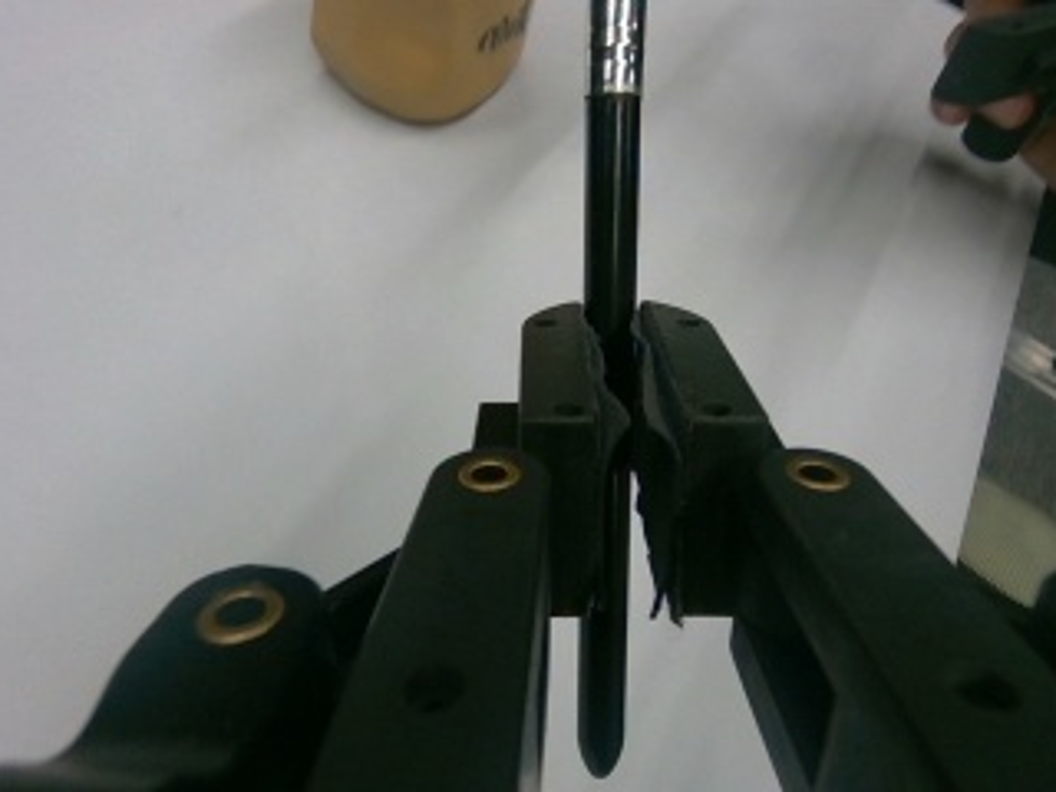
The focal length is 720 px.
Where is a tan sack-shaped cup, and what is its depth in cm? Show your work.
Position in the image: (417, 54)
Opposite edges: (325, 61), (516, 61)
Size in pixels = 516 − 325 = 191 px
Actual size ≈ 7.0 cm
Distance from the camera = focal length × actual size / size in pixels = 720 × 7.0 / 191 = 26.4 cm
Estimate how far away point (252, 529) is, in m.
0.182
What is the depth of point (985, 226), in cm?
32.1
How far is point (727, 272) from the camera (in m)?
0.268
